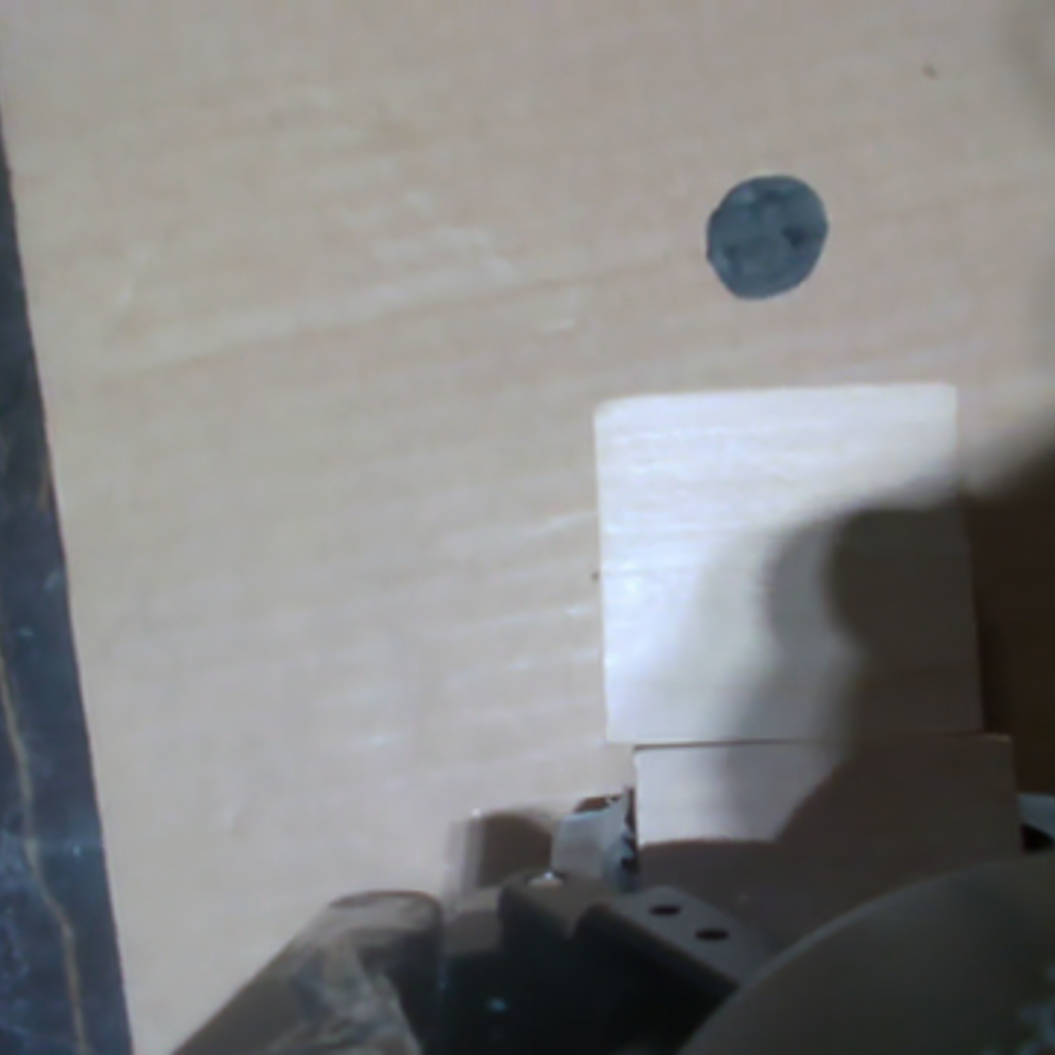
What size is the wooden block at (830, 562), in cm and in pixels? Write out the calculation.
Real size ≈ 4.7 cm
Edge pixels: (601, 572), (964, 557)
Size in the image = √((964 - 601)² + (572 - 557)²) = 363 px
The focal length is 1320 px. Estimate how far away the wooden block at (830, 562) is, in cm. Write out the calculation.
Depth = focal length · real size / size in the image = 1320 · 4.7 / 363 = 17.1 cm
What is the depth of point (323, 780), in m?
0.230
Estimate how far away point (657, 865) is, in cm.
17.2
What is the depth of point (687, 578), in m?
0.176
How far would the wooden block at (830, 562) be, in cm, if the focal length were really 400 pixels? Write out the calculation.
Depth = focal length · real size / size in the image = 400 · 4.7 / 363 = 5.2 cm
